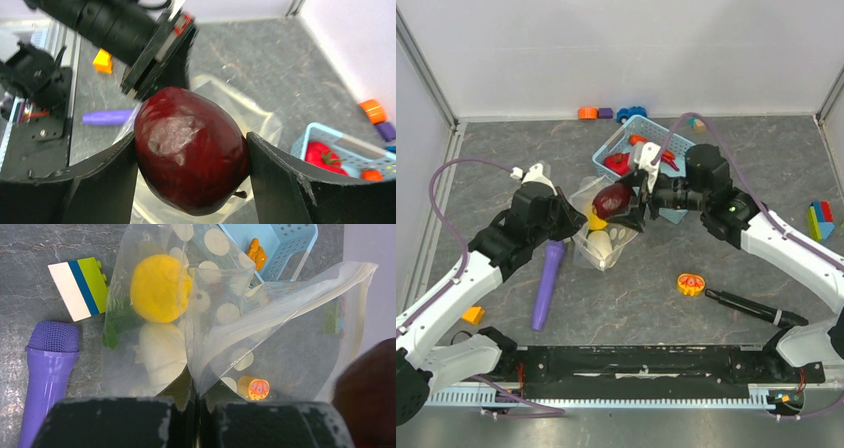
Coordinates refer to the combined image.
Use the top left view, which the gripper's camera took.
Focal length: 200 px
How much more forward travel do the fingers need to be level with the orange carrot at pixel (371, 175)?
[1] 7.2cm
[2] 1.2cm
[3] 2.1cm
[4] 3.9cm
1

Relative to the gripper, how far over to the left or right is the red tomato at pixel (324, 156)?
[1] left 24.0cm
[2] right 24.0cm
2

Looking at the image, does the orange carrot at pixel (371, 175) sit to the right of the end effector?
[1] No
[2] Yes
2

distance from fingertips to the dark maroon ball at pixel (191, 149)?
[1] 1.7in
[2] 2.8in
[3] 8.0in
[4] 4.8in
1

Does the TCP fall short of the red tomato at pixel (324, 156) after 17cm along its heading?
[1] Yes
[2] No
2

